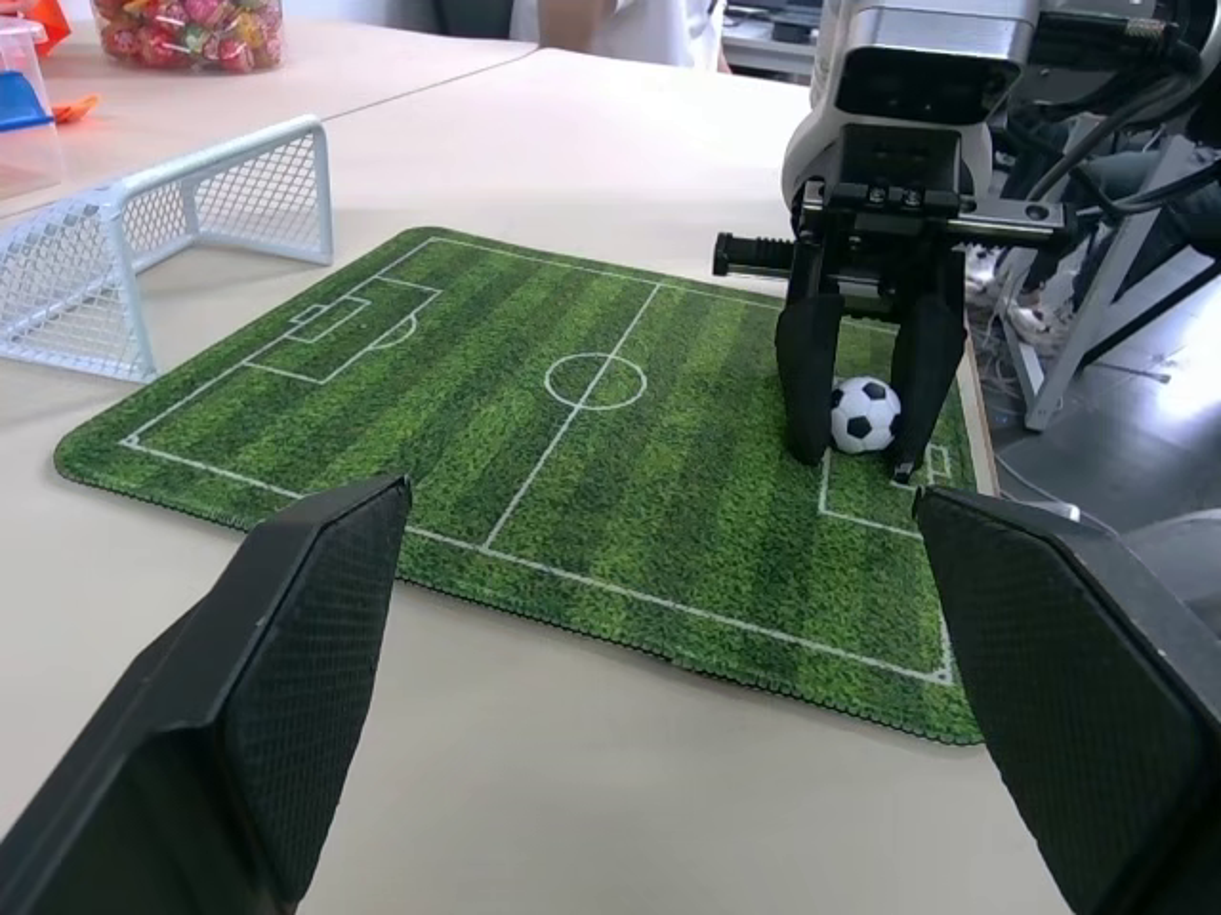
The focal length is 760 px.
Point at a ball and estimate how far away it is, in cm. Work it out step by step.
Location: (863, 412)
Edges: (866, 376), (866, 452)
Span in pixels = 452 − 376 = 76 px
Physical span ≈ 2.2 cm
Depth = focal length × physical span ÷ span in pixels = 760 × 2.2 ÷ 76 = 22.0 cm
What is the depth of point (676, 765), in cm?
13.5
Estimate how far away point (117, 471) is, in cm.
18.4
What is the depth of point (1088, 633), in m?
0.07
